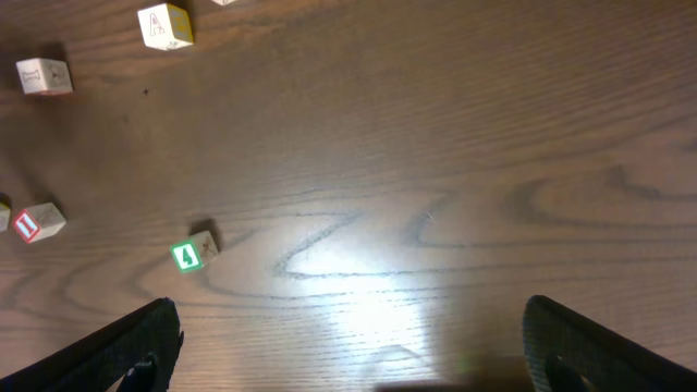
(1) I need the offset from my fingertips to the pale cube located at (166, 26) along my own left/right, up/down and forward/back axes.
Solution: Left 6.2 inches, up 3.1 inches and forward 10.4 inches.
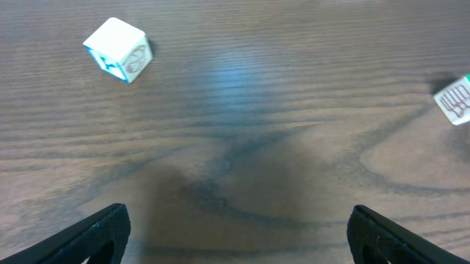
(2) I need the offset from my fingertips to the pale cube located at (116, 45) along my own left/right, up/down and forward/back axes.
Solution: Left 3.3 inches, up 2.1 inches and forward 4.1 inches.
